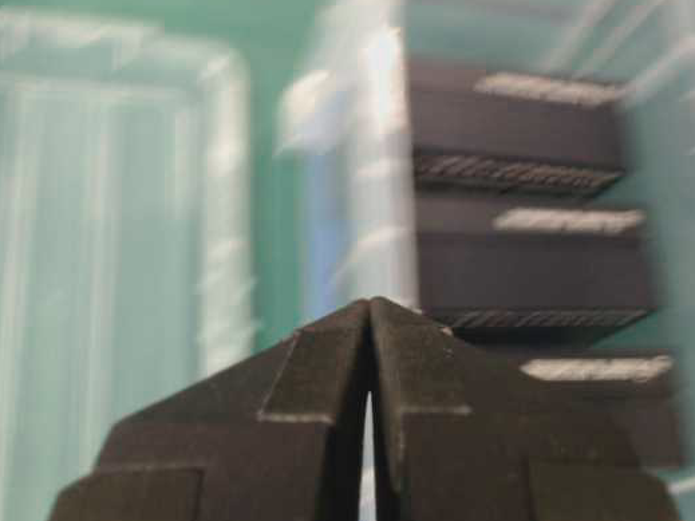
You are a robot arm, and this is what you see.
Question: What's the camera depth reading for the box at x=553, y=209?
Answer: 43.1 cm

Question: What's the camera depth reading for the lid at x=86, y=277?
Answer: 47.2 cm

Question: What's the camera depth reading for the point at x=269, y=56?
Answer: 56.2 cm

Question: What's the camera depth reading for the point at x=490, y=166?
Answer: 44.4 cm

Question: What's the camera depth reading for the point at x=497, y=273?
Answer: 40.8 cm

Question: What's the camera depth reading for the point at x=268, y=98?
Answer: 55.0 cm

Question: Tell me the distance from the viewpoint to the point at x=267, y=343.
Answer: 48.9 cm

